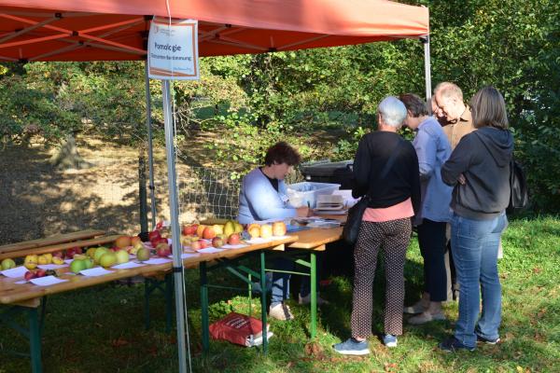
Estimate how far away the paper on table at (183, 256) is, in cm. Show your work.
Edge pixels: (168, 256), (198, 255)
True span ≈ 18.5 cm
Span in the image = sqrt((198 - 168)^2 + (256 - 255)^2) = 30 px
Focal length ≈ 660 px
Distance from the camera = focal length * true span / span in the image = 660 * 18.5 / 30 = 407.0 cm
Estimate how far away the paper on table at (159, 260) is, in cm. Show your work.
Edge pixels: (142, 261), (171, 261)
True span ≈ 17.6 cm
Span in the image = 171 - 142 = 29 px
Distance from the camera = focal length * true span / span in the image = 660 * 17.6 / 29 = 400.6 cm
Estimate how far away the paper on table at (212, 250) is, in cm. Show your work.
Edge pixels: (197, 250), (225, 249)
True span ≈ 17.8 cm
Span in the image = sqrt((225 - 197)^2 + (250 - 249)^2) = 28 px
Distance from the camera = focal length * true span / span in the image = 660 * 17.8 / 28 = 419.6 cm
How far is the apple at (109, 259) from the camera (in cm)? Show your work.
Edge pixels: (99, 259), (116, 259)
True span ≈ 10.4 cm
Span in the image = 116 - 99 = 17 px
Distance from the camera = focal length * true span / span in the image = 660 * 10.4 / 17 = 403.8 cm
